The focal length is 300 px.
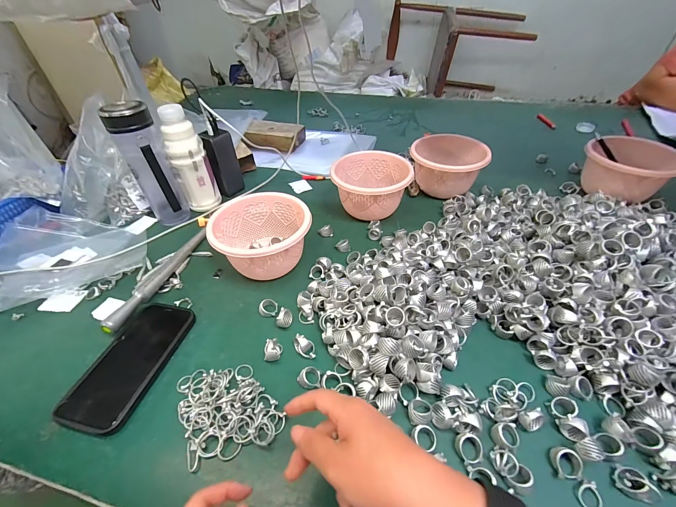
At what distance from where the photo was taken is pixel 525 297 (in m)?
0.377

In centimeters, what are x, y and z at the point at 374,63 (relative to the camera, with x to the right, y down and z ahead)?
(23.7, -122.5, 193.1)

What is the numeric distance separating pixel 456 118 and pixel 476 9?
1147 millimetres

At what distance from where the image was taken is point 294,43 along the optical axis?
1.783 meters

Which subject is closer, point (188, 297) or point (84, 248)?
point (188, 297)

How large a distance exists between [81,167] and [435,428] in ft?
2.322

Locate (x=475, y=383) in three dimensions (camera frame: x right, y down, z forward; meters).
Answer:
(0.157, 0.148, 0.343)

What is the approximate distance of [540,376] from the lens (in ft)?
1.138

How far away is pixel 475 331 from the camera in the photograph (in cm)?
39.1

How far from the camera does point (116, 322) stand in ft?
1.304

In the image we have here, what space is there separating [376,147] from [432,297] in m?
0.588

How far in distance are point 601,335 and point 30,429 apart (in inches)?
24.82

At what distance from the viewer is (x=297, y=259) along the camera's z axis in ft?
1.580

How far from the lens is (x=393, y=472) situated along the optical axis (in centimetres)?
16.3

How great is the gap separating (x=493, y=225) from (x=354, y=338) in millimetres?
278

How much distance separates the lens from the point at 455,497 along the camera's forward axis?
0.155 m

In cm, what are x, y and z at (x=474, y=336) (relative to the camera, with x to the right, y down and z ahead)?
(17.6, 10.7, 38.7)

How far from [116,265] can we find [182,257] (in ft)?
0.362

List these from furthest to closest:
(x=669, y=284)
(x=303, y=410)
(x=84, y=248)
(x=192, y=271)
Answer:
(x=84, y=248), (x=192, y=271), (x=669, y=284), (x=303, y=410)

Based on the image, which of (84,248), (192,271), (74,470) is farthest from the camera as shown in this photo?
(84,248)

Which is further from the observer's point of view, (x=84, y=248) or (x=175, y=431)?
(x=84, y=248)

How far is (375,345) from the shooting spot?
33.7 cm
